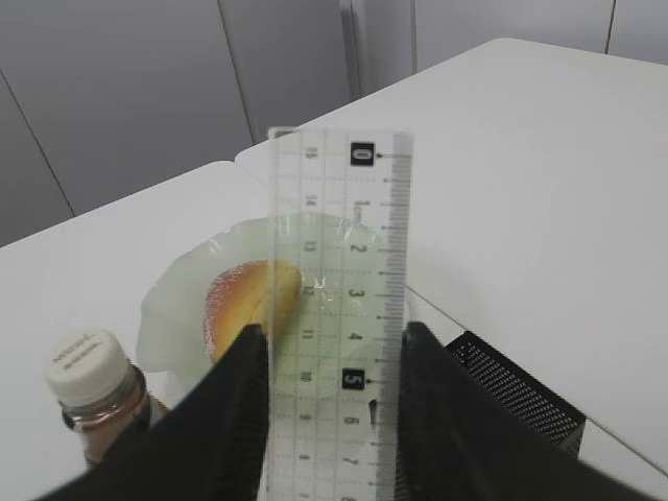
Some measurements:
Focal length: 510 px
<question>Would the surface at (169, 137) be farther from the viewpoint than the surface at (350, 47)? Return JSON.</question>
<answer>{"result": false}</answer>
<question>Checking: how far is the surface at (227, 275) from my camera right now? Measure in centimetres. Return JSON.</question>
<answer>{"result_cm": 42.9}</answer>
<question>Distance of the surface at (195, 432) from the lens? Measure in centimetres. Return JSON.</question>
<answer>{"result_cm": 7.5}</answer>
